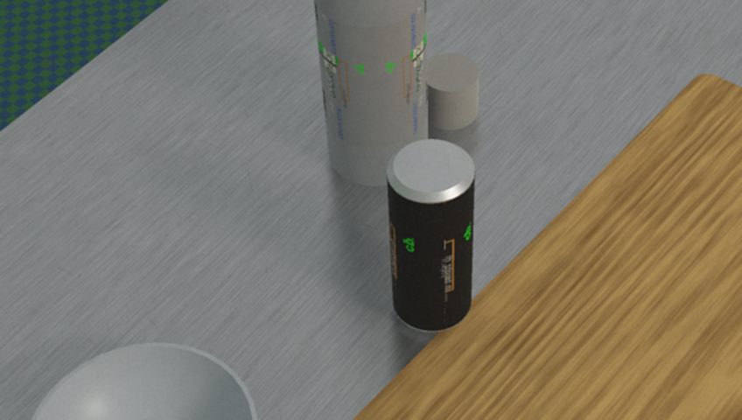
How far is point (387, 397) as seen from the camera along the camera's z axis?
0.80m

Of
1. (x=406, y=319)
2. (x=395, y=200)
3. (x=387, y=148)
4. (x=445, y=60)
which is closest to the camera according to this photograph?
(x=395, y=200)

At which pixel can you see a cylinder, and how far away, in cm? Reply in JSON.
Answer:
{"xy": [451, 91], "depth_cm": 93.9}

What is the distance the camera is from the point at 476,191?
0.92m

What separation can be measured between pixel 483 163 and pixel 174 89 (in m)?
0.26

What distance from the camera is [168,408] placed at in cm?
79.7

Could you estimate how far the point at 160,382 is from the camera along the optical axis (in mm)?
798

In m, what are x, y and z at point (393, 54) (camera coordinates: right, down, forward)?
(0.015, -0.104, 0.842)

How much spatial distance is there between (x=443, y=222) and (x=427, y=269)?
0.04m

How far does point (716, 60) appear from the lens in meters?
1.01

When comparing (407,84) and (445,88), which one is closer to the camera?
(407,84)

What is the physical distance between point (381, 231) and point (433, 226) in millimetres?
149

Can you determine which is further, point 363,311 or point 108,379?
point 363,311

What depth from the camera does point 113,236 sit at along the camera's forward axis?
90.8 cm

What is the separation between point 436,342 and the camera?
83.1 cm

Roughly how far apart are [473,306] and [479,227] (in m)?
0.07

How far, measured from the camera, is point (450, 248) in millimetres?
774

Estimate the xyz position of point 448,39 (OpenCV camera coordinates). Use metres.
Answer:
(0.064, -0.141, 1.041)
